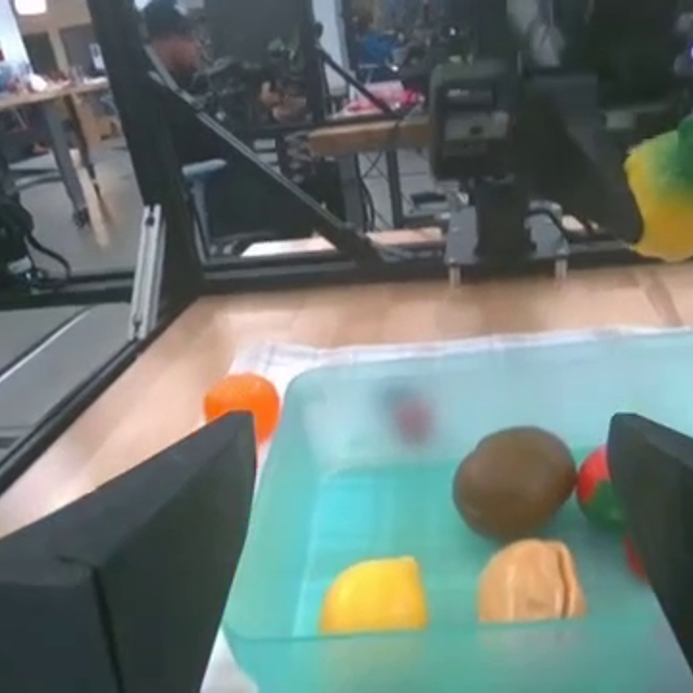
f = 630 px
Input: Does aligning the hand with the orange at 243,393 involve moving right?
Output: No
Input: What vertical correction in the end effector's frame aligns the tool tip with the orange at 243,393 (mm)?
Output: Down 124mm
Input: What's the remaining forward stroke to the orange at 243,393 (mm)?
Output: 284mm
